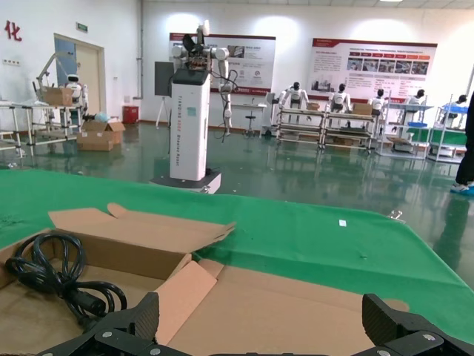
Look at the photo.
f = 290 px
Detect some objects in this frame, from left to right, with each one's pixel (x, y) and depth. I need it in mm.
- metal workbench: [15, 144]; 4400 mm
- black power cable: [29, 265]; 380 mm
- brown cardboard box: [54, 96]; 4548 mm
- white humanoid robot: [80, 93]; 5070 mm
- brown cardboard box: [95, 136]; 4873 mm
- red box: [130, 113]; 6885 mm
- brown cardboard box: [153, 254]; 439 mm
- black tripod screen: [164, 71]; 6653 mm
- white humanoid robot: [195, 63]; 2534 mm
- open cardboard box: [207, 307]; 370 mm
- wall poster: [252, 58]; 6583 mm
- white humanoid robot: [297, 95]; 6291 mm
- brown cardboard box: [311, 105]; 6480 mm
- white humanoid robot: [339, 101]; 6013 mm
- brown cardboard box: [358, 108]; 5771 mm
- wall poster: [365, 67]; 6234 mm
- white humanoid robot: [378, 103]; 5693 mm

